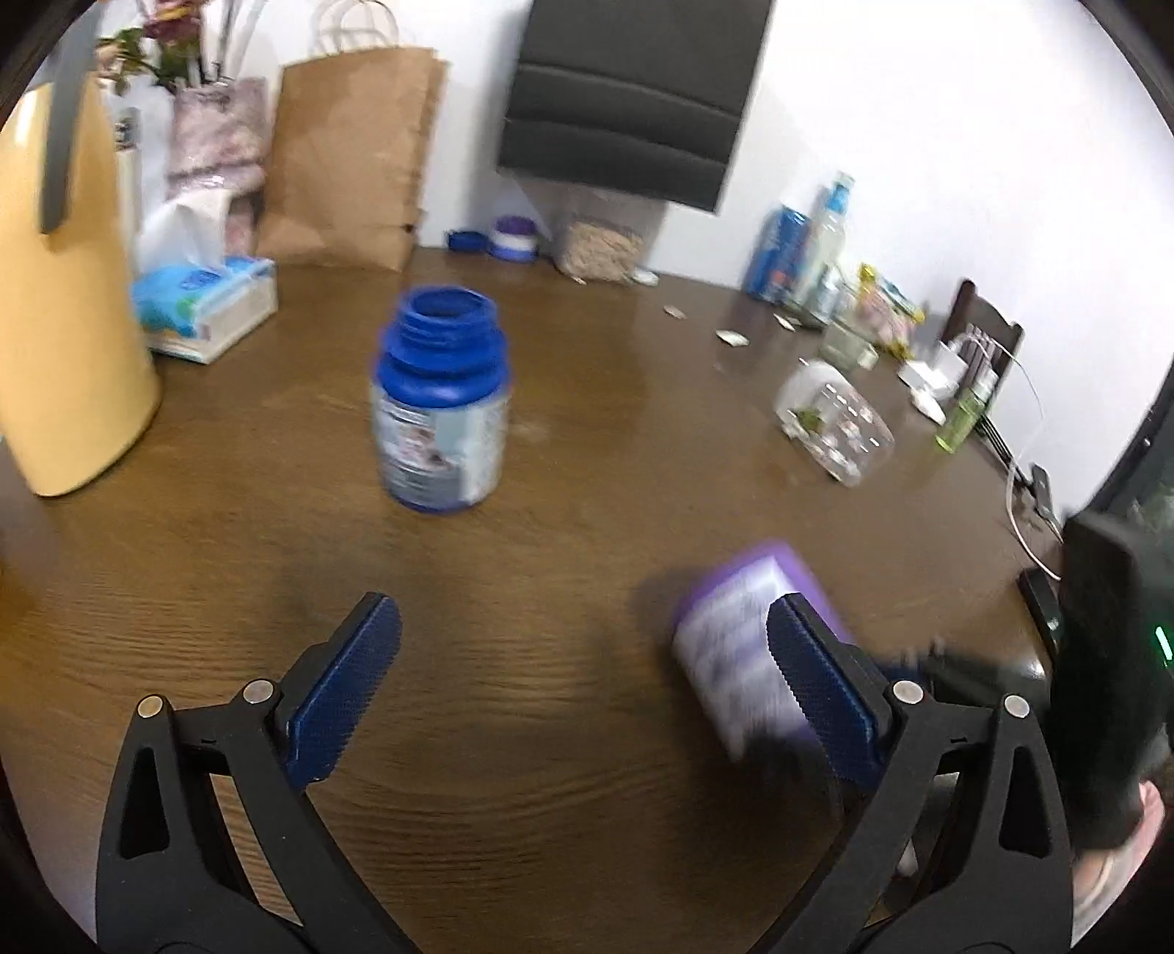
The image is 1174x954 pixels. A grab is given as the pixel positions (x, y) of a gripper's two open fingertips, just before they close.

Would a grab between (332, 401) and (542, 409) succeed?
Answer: No

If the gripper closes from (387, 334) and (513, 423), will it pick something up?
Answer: Yes

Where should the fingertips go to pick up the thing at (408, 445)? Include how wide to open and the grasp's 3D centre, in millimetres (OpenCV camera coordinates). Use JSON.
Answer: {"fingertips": [[366, 350], [526, 396]], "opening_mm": 80, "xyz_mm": [-62, -42, 187]}

